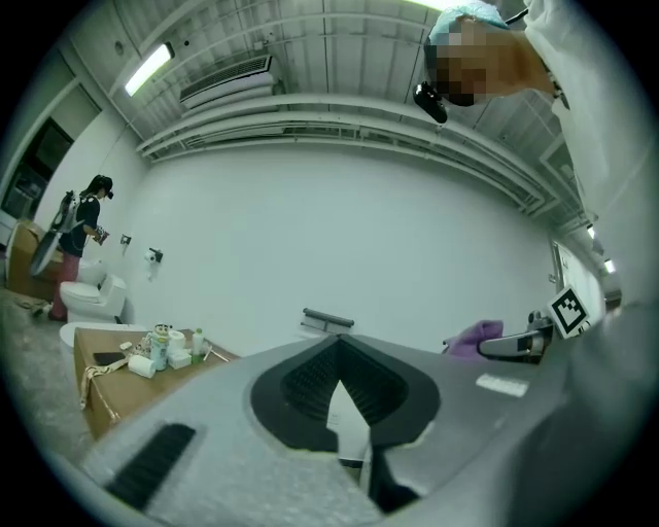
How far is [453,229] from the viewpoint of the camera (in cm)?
108.7

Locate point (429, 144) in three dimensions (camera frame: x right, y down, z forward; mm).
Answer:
(890, -1074, 1122)

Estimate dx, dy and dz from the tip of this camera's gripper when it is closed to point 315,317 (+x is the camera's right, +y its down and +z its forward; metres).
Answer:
(-0.119, 0.287, 0.752)

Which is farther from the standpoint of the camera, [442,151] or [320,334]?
[442,151]

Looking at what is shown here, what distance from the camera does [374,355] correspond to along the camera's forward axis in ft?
0.256

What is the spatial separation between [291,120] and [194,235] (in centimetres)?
144.1

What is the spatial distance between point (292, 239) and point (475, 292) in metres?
1.429

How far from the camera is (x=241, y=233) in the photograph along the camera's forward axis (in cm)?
110.5

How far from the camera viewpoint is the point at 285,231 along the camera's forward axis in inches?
43.19

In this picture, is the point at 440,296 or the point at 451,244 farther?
the point at 451,244

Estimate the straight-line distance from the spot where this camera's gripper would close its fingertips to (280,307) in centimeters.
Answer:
93.8

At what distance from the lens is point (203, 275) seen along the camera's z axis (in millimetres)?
1008

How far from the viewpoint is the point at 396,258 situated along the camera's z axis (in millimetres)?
1022

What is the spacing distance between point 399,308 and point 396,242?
17.92 inches

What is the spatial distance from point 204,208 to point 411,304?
1944mm

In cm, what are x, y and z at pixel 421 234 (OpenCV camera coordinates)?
(65.4, -18.7, 107.5)

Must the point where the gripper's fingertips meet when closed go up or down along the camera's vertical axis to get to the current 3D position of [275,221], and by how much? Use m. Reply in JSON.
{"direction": "up", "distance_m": 0.337}

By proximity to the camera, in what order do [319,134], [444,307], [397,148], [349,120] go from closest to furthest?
1. [444,307]
2. [349,120]
3. [397,148]
4. [319,134]

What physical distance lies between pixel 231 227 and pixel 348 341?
137.3 cm

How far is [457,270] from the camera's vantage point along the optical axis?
0.985 metres

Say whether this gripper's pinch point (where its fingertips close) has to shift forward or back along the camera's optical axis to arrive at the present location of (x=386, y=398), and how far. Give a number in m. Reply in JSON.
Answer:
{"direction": "back", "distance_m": 0.048}

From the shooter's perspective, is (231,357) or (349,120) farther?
(349,120)

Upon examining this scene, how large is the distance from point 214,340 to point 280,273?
703mm

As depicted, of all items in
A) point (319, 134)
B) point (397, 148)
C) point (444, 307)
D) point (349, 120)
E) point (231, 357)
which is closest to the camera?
point (231, 357)

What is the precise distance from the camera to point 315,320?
913mm

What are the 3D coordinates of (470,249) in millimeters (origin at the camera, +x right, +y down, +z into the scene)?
(1103, -76, 1031)

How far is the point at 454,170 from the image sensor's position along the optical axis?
1.297 meters
